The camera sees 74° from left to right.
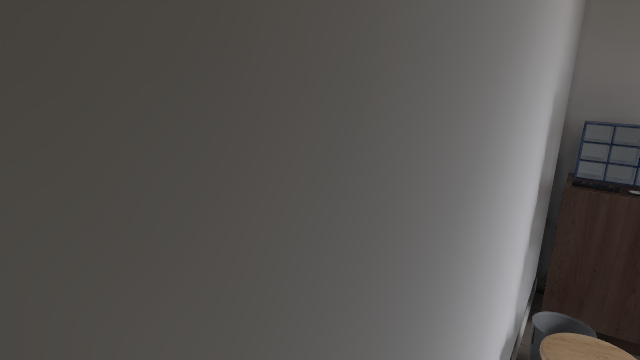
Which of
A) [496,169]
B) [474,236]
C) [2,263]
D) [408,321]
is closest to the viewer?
[2,263]

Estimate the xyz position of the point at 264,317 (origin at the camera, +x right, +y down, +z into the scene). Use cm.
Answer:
(-2.6, 6.4, 19.6)

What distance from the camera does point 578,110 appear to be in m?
2.357

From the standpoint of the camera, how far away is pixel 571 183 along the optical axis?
214.2 centimetres

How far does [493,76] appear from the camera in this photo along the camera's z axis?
54.2cm

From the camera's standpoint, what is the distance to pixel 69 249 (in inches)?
4.45

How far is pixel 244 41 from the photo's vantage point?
0.510 feet

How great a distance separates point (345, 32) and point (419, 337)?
34.6cm

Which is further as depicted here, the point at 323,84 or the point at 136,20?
the point at 323,84

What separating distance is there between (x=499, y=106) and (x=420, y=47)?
0.360 m

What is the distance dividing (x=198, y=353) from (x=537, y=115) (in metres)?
1.135

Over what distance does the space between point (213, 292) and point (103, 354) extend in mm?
45

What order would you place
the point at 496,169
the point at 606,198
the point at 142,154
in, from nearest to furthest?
the point at 142,154 < the point at 496,169 < the point at 606,198

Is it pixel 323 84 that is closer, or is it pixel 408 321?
pixel 323 84

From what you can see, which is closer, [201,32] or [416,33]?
[201,32]

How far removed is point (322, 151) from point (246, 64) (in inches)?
2.76

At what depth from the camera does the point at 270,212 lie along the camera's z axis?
0.186 meters

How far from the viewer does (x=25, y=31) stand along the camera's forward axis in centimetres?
9.6

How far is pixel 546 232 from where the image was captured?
100.61 inches

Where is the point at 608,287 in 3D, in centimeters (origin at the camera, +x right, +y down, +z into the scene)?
(138.8, 51.7, 202.9)

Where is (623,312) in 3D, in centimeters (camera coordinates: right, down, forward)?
(144.9, 63.3, 201.3)

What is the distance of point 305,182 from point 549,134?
1.631 metres

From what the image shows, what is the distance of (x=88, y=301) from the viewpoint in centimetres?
12.0
